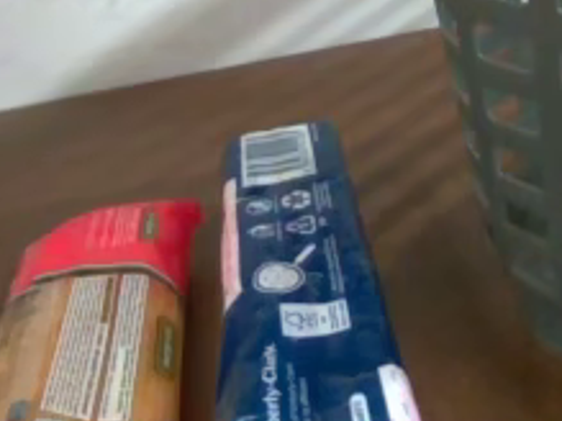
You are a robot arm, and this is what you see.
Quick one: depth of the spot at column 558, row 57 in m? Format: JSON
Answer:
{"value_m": 0.223}
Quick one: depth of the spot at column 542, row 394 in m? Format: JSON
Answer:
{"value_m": 0.318}
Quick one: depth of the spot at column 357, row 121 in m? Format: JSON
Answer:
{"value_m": 0.516}
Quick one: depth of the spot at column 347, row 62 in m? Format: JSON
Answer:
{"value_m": 0.593}
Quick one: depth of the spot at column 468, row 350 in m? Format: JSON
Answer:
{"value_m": 0.344}
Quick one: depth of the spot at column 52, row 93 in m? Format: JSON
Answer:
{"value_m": 0.627}
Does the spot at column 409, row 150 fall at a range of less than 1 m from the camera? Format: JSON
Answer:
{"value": true}
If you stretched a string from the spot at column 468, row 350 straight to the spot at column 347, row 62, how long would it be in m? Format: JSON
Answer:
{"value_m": 0.300}
